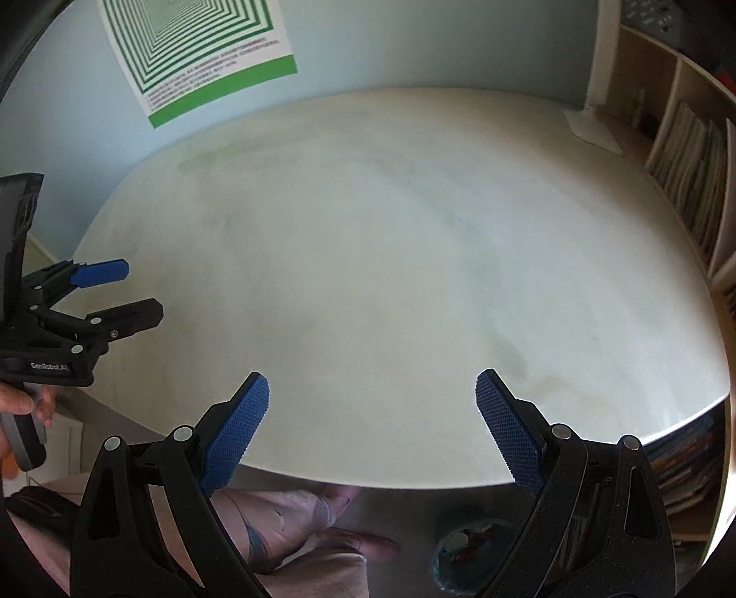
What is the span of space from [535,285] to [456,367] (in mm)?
115

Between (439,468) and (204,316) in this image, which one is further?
(204,316)

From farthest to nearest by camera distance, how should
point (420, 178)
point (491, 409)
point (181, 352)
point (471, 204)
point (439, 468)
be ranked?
point (420, 178)
point (471, 204)
point (181, 352)
point (439, 468)
point (491, 409)

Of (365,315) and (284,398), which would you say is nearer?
(284,398)

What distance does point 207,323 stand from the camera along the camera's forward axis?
269mm

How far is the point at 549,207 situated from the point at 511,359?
0.209 m

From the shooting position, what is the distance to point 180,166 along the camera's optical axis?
46.6 centimetres

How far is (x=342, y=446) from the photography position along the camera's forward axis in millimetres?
200

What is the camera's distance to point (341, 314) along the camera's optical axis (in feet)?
0.861

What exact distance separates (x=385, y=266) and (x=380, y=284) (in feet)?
0.071

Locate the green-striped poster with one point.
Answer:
[198, 55]

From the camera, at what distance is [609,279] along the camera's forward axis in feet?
0.725

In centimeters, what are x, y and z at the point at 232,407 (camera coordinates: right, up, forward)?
(-4.9, -3.8, 8.5)

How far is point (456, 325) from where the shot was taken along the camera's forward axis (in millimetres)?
237

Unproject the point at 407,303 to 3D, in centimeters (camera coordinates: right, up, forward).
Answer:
(3.3, -0.4, 25.7)

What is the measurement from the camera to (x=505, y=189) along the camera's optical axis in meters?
0.315

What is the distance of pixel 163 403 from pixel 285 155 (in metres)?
0.416

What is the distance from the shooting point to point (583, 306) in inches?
8.50
